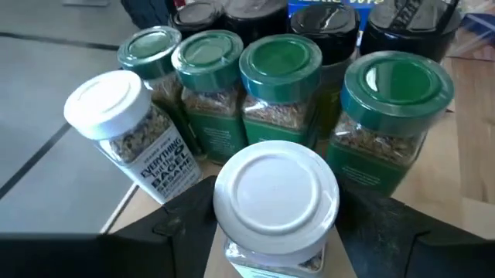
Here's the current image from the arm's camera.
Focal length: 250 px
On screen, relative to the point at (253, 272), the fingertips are higher.
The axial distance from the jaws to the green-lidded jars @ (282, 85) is 1.1 inches.
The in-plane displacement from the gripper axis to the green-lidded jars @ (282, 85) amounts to 0.2 inches right and 1.5 inches up.
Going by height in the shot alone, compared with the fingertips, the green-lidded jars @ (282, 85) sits higher.
